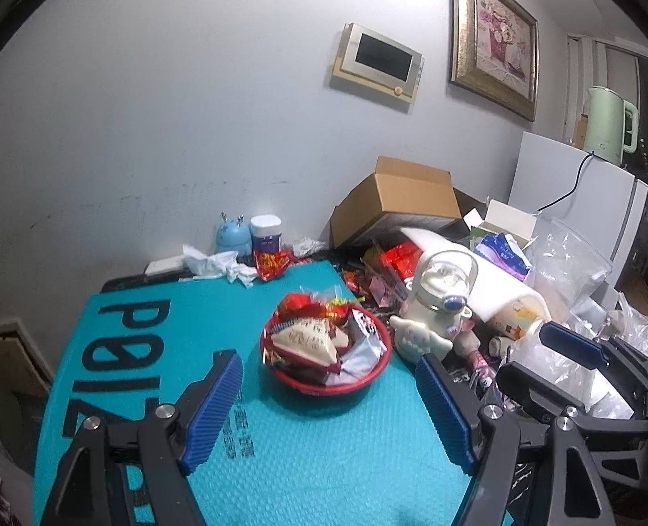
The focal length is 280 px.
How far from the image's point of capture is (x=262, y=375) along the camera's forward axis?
14.72 inches

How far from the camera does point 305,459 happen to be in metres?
0.264

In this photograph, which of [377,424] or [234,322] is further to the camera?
[234,322]

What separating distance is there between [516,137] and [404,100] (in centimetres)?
58.4

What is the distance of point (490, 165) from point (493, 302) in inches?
29.64

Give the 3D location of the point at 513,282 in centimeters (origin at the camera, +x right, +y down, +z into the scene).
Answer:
(30.0, 2.6, 36.4)

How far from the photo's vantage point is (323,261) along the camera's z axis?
665 mm

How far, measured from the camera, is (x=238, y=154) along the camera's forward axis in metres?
0.570

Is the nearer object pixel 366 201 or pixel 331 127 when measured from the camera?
pixel 366 201

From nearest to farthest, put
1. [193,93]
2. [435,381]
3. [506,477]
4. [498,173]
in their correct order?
1. [506,477]
2. [435,381]
3. [193,93]
4. [498,173]

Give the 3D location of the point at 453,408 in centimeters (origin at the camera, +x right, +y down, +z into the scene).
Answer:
(4.3, 4.7, 7.4)

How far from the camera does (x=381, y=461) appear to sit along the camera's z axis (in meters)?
0.264

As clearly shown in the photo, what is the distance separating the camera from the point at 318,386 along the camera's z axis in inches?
11.84

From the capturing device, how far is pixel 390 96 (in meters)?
0.618

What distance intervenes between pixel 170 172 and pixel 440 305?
1.931ft

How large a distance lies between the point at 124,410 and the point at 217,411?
13.53 inches

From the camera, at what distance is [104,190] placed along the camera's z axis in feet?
1.549

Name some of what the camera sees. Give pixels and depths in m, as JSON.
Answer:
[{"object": "teal bubble-textured mat", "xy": [310, 464], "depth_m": 0.259}, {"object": "round red plastic basket", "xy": [328, 385], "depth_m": 0.312}]
